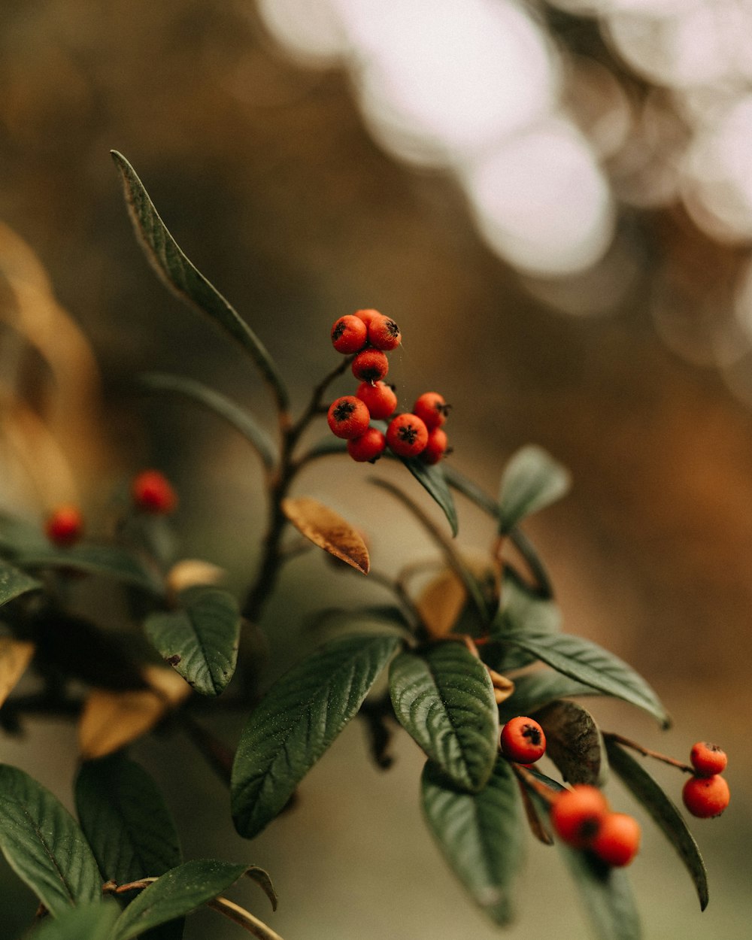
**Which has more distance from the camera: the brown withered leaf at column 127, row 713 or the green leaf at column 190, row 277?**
The brown withered leaf

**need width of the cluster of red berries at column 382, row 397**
Roughly 2.4 cm

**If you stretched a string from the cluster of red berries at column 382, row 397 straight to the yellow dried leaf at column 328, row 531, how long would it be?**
Roughly 2.5 cm

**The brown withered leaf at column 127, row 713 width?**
Roughly 1.1 cm

